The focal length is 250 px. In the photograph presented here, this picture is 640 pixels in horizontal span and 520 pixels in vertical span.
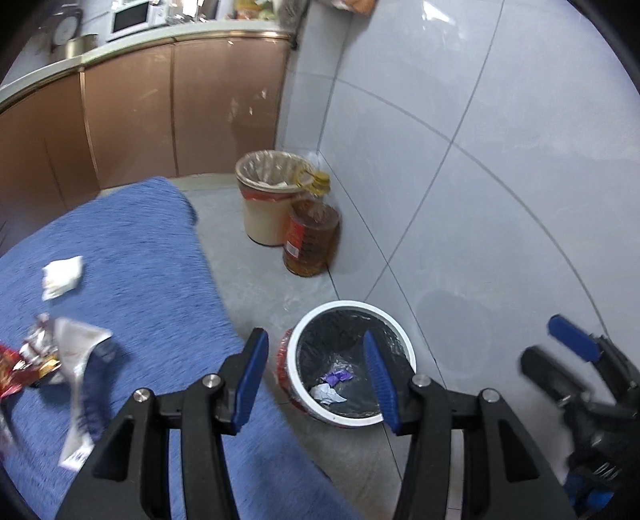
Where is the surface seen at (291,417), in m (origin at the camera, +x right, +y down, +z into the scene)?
(-0.064, 0.379, 0.543)

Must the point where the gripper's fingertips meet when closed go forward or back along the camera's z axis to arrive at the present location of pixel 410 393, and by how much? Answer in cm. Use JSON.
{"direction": "back", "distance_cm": 5.9}

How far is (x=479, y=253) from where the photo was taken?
29.5cm

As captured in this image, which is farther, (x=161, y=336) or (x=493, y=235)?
(x=493, y=235)

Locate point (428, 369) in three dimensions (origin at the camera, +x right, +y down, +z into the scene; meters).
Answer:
(0.219, 0.196, 0.415)

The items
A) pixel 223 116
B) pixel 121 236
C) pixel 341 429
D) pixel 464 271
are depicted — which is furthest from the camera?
pixel 223 116

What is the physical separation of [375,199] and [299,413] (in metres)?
0.56

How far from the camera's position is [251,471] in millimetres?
127

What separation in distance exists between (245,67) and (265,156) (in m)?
0.39

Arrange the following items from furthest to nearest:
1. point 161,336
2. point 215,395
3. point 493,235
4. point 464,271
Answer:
point 464,271 > point 493,235 > point 161,336 > point 215,395

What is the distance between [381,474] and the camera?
464mm

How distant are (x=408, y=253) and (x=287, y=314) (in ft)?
1.40

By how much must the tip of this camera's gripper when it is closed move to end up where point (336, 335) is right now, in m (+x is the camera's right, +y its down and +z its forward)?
(0.046, 0.114, 0.407)

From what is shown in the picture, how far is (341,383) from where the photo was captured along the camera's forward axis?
561 millimetres

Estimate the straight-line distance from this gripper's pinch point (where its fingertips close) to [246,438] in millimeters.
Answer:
104

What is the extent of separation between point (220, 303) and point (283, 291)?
0.58 meters

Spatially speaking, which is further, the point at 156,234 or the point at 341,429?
the point at 341,429

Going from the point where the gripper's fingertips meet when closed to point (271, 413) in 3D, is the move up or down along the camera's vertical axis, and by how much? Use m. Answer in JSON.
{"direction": "down", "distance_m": 0.075}

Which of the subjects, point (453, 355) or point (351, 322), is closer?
point (453, 355)

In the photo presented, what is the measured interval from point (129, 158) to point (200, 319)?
1082mm

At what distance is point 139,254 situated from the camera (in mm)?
225

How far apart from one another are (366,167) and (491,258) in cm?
40.1

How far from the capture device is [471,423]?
0.06 metres

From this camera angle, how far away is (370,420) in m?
0.34

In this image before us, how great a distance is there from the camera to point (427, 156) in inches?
14.50

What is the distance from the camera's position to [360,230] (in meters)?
0.64

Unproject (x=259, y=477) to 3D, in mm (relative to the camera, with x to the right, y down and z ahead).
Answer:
(-41, 149, 126)
